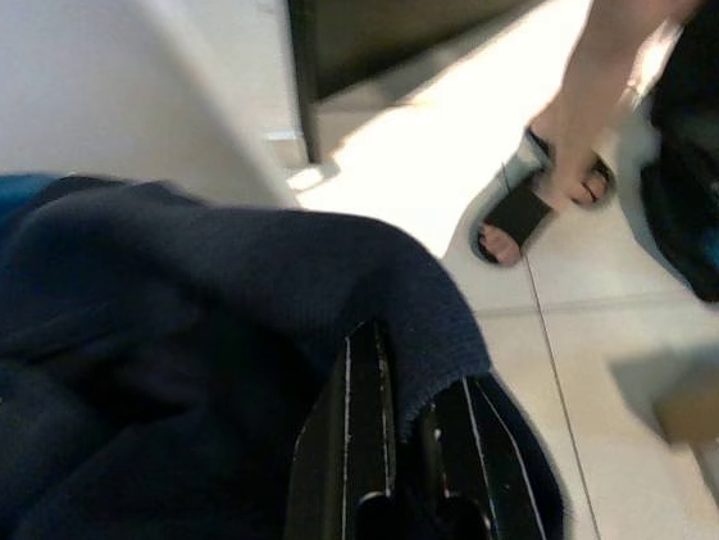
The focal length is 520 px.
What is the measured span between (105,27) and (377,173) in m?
0.78

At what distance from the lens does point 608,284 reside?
963 mm

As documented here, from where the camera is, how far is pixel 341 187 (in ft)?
3.39

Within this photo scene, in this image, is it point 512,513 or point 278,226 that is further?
point 278,226

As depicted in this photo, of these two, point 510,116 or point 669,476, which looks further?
point 510,116

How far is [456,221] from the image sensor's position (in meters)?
1.01

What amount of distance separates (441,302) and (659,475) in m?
0.93

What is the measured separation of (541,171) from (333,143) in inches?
16.26

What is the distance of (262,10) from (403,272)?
30.32 inches

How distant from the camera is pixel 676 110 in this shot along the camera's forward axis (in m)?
0.98

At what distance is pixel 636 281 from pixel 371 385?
102.3 cm

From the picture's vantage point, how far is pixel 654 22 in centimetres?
64.1

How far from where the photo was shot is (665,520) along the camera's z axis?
800 mm

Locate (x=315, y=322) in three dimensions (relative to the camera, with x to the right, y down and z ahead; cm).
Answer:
(-0.9, 1.0, 10.5)

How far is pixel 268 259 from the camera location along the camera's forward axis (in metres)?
0.11

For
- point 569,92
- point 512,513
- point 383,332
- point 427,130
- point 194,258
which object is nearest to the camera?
point 512,513

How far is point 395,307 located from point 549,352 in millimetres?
883

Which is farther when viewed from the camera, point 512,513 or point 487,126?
point 487,126

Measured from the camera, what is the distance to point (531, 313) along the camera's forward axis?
3.058 feet

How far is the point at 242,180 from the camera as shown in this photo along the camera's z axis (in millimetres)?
377

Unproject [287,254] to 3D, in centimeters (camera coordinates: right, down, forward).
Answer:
(-1.5, -0.3, 11.3)

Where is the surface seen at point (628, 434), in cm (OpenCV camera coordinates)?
(43.5, 26.5, 85.3)

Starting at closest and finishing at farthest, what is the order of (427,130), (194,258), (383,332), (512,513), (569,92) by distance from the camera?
(512,513) → (383,332) → (194,258) → (569,92) → (427,130)
